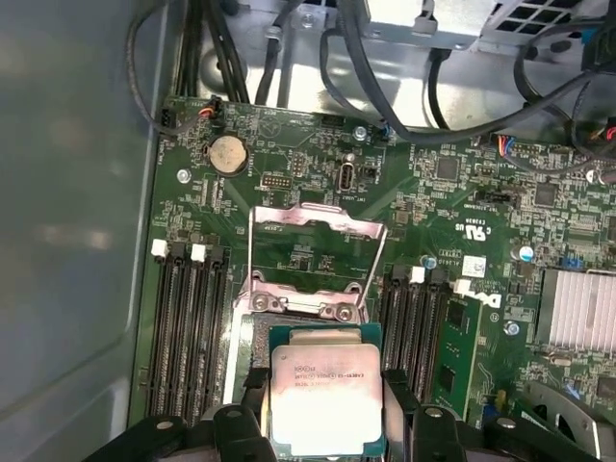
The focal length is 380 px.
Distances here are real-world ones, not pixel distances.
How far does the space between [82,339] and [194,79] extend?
0.507ft

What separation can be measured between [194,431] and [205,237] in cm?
12.4

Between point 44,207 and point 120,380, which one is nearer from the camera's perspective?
point 44,207

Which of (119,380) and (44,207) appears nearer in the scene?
(44,207)

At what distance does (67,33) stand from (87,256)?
3.33 inches

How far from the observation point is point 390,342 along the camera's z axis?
21.5 centimetres

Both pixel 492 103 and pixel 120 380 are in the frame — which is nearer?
pixel 120 380

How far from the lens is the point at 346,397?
0.481 ft

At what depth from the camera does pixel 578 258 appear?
0.218 m

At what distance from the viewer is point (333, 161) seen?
0.705 ft

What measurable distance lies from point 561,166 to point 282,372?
0.194m

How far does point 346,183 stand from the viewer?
0.664 ft

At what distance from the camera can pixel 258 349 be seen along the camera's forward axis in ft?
0.699

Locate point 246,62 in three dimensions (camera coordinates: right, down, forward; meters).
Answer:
(-0.035, -0.104, 0.229)

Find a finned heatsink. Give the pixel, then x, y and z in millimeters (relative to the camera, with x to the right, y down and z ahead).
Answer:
(577, 308), at (150, 40, 208)

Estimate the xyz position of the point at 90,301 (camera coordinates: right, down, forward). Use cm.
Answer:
(-9.4, 2.9, 16.7)

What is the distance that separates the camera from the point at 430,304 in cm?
21.2

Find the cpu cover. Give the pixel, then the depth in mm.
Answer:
(318, 217), 167 mm

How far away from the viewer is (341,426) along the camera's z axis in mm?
147
